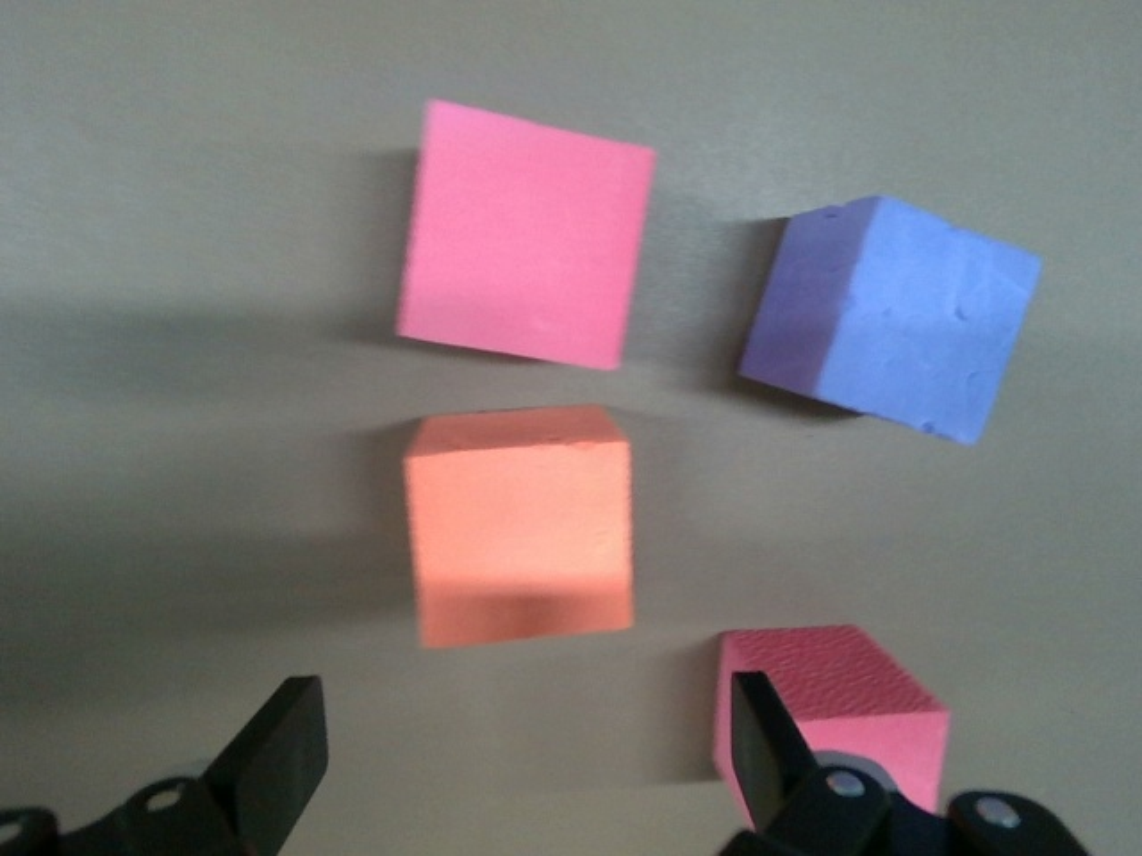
- Need to know the nearer one: the purple cube at 893,321 or the red cube at 839,705.
- The purple cube.
- What's the straight distance from the red cube at 839,705 over to the purple cube at 893,321?
- 13.1 cm.
- open gripper how much for the purple cube at 893,321?
- 8.0 cm.
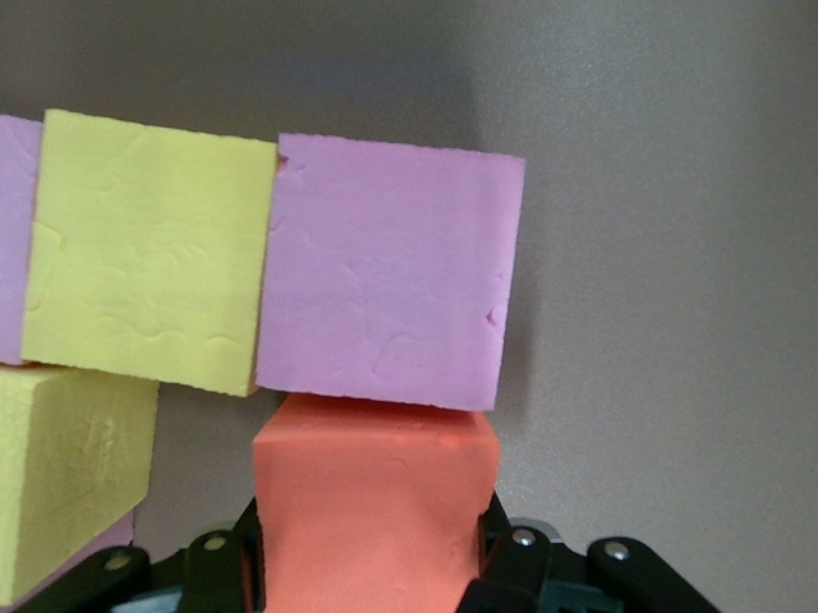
- What's the straight distance from the yellow block at 147,256 over to the pink block at 390,273?
- 6.0 cm.
- open gripper how much for the yellow block at 147,256?
- 5.8 cm.
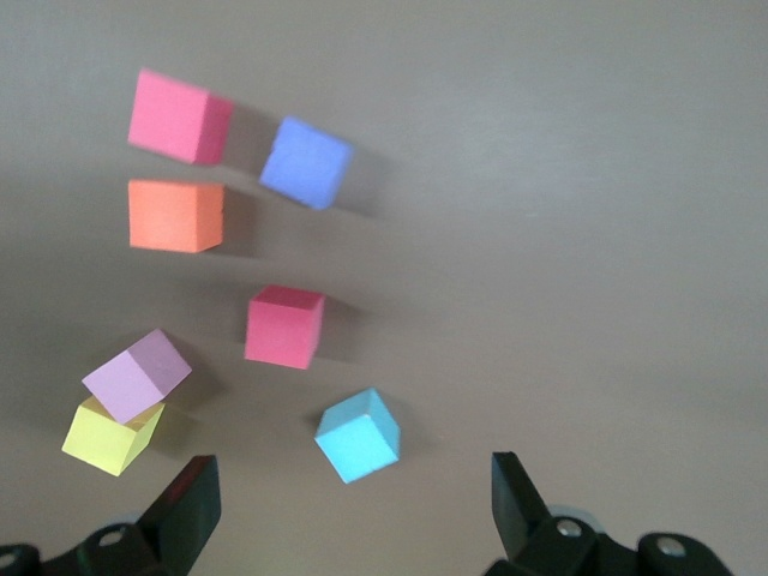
- open gripper how much for the light-blue cube?
- 8.2 cm.
